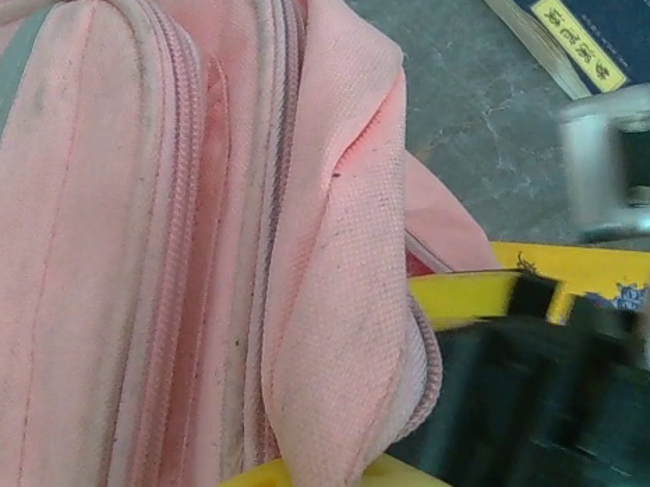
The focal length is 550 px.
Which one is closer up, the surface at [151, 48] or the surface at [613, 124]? the surface at [151, 48]
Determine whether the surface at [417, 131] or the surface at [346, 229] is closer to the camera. the surface at [346, 229]
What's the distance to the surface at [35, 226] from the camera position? 12.4 cm
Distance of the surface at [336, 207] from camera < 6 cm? no
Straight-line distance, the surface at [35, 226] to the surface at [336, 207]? 7.8 cm
